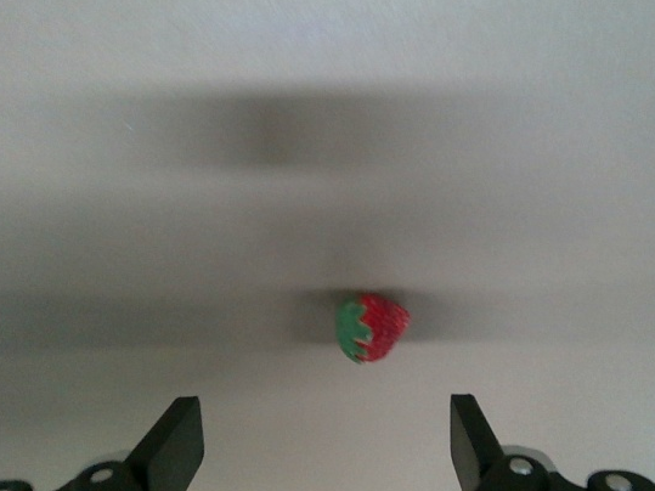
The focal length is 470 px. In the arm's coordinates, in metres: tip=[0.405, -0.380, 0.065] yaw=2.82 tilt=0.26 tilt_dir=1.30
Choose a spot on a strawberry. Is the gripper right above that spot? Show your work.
Strawberry: at (372, 323)
Where the gripper would land: (331, 328)
Gap right in the image ≈ 0.018 m
Gap up in the image ≈ 0.008 m
Image right, in the arm's axes = (cos(yaw), sin(yaw)) = (cos(2.82), sin(2.82)) = (-0.949, 0.316)
Image up, in the arm's axes = (-sin(yaw), cos(yaw)) = (-0.316, -0.949)
Move = gap right * image right + gap up * image up = 0.018 * (-0.949, 0.316) + 0.008 * (-0.316, -0.949) = (-0.020, -0.002) m
New position = tip + move = (0.405, -0.380) + (-0.020, -0.002) = (0.385, -0.382) m
Distance to move = sqrt((-0.020)^2 + (-0.002)^2) = 0.02010 m
Lined up (within 0.02 m)? 0.02010 >= 0.02, so no
